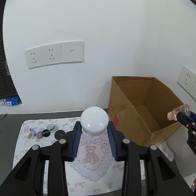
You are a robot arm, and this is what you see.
* **the open cardboard box near [123, 105] z-depth:** 308 mm
* **the round white jar near [94, 121] z-depth:** 105 mm
* **the patterned mat near [25, 147] z-depth:** 305 mm
* **pixel [94, 73] z-depth:** 408 mm
* **pixel [150, 30] z-depth:** 300 mm
